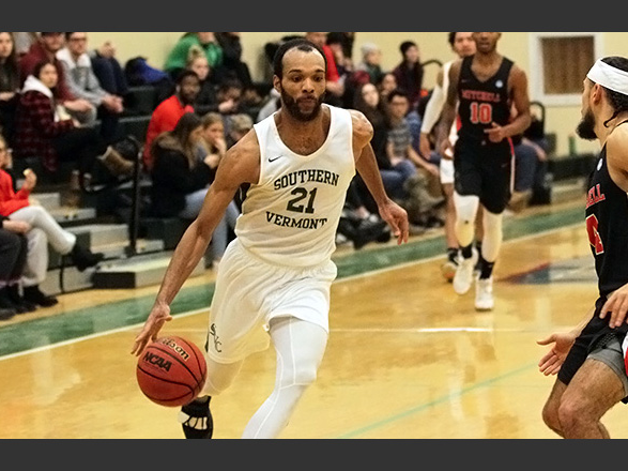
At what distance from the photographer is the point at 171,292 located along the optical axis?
5786 mm

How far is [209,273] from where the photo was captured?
43.6ft

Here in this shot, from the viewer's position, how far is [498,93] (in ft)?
35.9

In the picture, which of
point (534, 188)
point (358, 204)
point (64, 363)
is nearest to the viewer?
point (64, 363)

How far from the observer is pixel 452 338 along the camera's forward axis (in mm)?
9936

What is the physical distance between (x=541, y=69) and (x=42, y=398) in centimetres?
1418

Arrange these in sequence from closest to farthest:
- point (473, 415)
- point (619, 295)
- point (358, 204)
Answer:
1. point (619, 295)
2. point (473, 415)
3. point (358, 204)

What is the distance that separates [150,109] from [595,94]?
10.3m

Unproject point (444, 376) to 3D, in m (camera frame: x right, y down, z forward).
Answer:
(0.84, 0.91, 8.68)

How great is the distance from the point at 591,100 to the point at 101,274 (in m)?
7.84

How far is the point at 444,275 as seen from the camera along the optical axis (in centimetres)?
1271

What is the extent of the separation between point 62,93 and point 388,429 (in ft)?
24.2

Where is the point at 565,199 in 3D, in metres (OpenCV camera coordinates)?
(3.70, -0.53, 19.92)

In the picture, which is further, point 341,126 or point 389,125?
point 389,125

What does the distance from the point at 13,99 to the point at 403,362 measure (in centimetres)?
547

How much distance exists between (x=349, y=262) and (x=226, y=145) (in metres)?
1.76

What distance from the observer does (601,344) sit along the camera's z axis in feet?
17.3

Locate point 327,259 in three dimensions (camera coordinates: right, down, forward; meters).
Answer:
(0.06, 0.11, 6.24)

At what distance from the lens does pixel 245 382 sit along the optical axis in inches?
341

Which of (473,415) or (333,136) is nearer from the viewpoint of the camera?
(333,136)

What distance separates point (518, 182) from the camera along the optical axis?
18.1 m

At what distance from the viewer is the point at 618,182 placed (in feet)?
17.3
